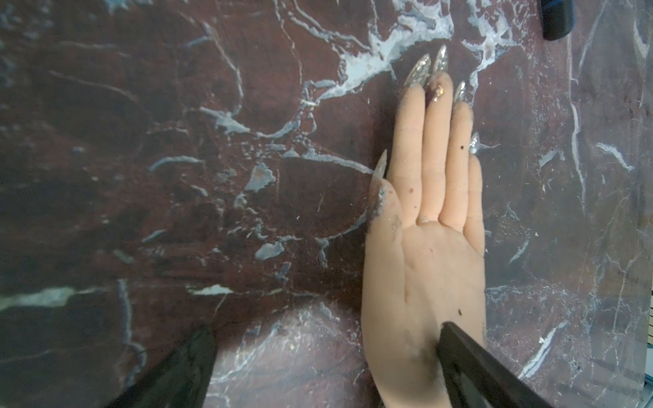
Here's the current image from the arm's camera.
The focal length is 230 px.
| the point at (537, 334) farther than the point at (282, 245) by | 11.0cm |
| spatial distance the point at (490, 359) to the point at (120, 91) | 15.2cm |
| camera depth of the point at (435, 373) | 9.5cm |
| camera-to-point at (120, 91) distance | 8.2cm |
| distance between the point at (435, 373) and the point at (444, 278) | 3.8cm |
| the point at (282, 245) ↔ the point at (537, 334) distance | 27.0cm |
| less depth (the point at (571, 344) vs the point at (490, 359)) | the point at (490, 359) |
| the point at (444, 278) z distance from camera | 11.1cm |
